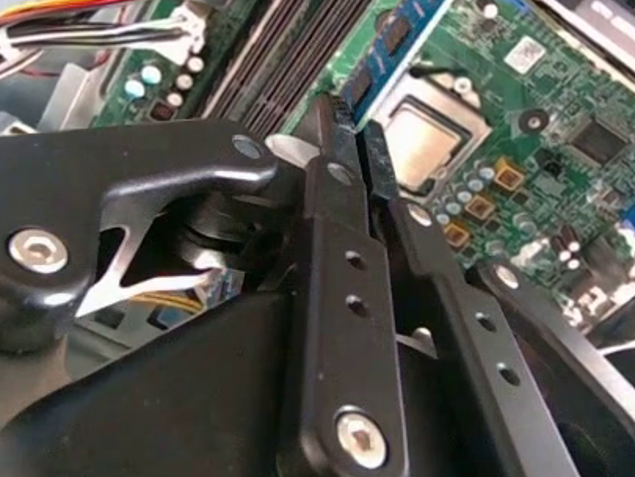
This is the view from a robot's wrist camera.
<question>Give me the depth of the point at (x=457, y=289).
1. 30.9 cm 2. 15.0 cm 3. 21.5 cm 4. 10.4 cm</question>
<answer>4</answer>
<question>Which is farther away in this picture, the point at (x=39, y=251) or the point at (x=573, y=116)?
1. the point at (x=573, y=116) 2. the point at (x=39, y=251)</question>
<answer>1</answer>
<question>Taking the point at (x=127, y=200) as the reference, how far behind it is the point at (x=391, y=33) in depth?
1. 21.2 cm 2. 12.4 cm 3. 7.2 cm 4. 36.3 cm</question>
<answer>3</answer>
